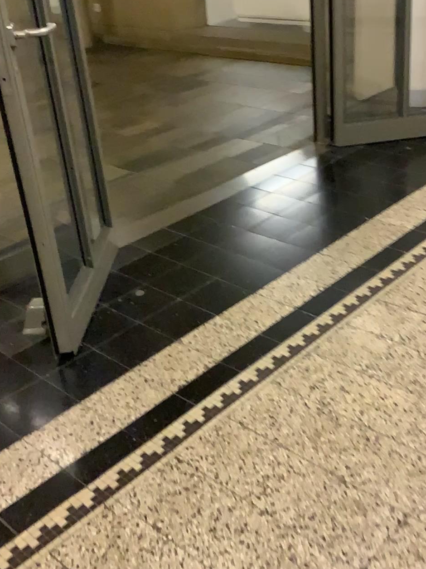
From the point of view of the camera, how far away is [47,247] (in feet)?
7.66

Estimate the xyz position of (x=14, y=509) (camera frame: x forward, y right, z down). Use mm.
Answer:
(1898, -500, 564)

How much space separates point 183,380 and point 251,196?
1.48m

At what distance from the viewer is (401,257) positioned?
287 centimetres

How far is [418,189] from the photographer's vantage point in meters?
3.45

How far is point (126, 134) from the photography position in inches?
183

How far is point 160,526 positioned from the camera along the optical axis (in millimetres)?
1791

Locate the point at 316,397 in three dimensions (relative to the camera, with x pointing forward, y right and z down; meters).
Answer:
(2.16, 0.31, 0.33)

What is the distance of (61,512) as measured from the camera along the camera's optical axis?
1.87 meters

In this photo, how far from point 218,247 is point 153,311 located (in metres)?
0.54

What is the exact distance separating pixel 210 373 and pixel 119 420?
33cm

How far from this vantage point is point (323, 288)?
2.71m

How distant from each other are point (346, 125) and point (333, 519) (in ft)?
9.69

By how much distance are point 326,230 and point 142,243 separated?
2.64ft

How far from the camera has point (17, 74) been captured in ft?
6.70

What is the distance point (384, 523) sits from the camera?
1722mm

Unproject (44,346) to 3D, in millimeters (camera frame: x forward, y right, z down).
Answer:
(2532, -574, 209)
